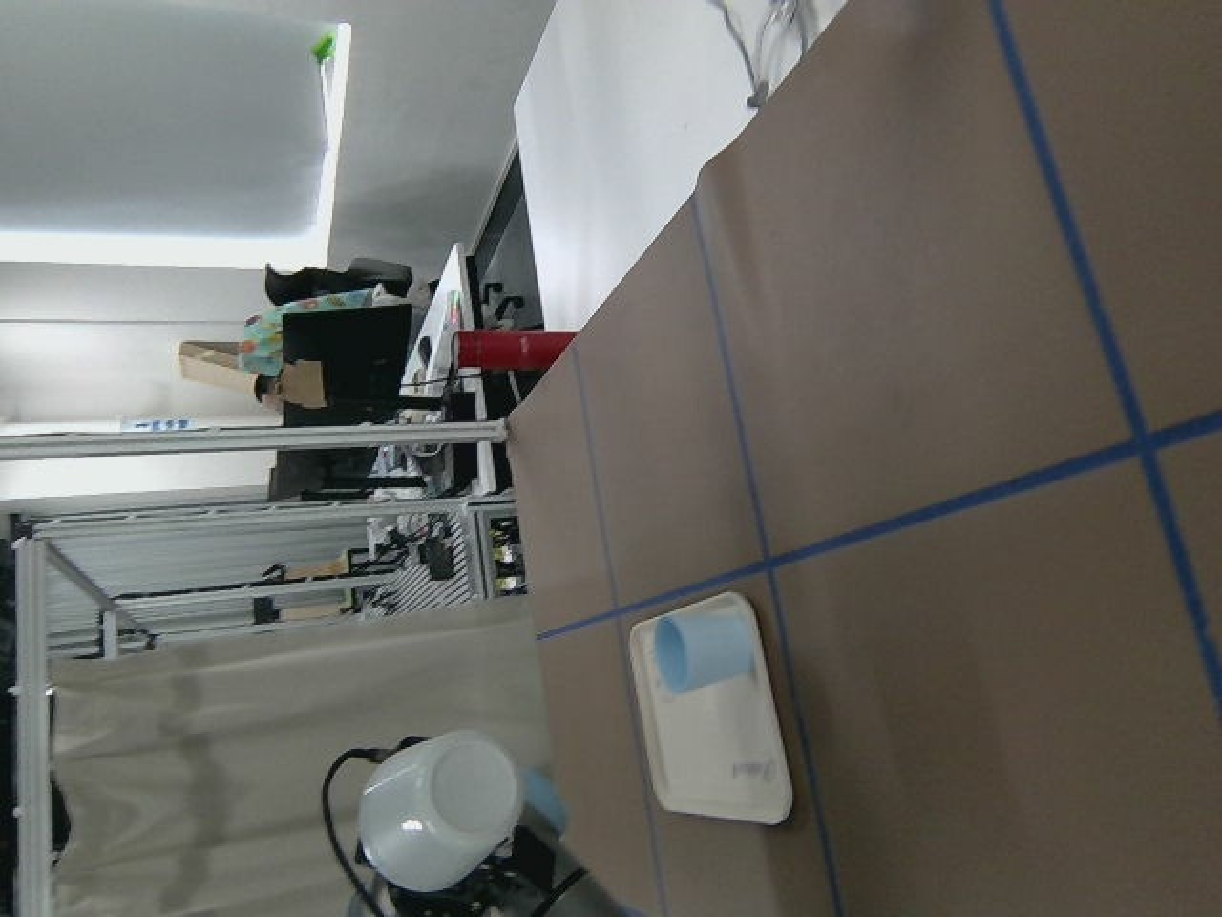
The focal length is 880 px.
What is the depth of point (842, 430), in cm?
72.2
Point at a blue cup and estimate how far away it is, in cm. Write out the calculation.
Position in the image: (701, 650)
Opposite edges: (655, 653), (753, 653)
Apparent size = 753 - 655 = 98 px
Real size: about 9.5 cm
Distance from the camera = focal length * real size / apparent size = 880 * 9.5 / 98 = 85.3 cm
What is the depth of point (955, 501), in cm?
61.1
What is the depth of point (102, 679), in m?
1.814
